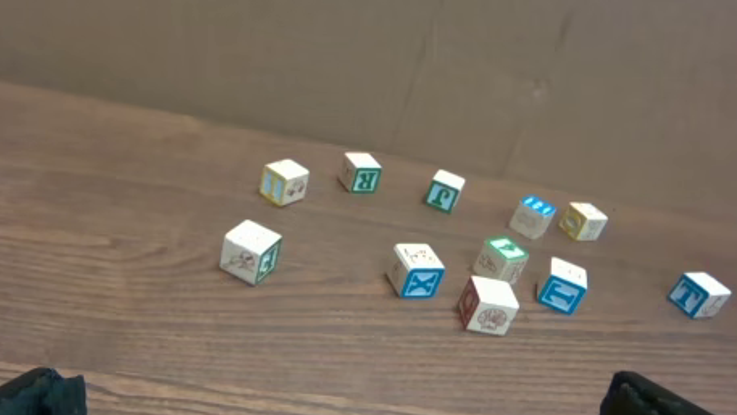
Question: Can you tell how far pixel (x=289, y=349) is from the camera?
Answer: ~323mm

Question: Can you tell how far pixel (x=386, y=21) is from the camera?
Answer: ~573mm

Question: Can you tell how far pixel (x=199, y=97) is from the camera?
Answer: ~594mm

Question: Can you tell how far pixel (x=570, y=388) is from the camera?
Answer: ~368mm

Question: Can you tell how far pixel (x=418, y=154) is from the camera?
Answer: ~655mm

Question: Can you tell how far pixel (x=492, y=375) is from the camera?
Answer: ~357mm

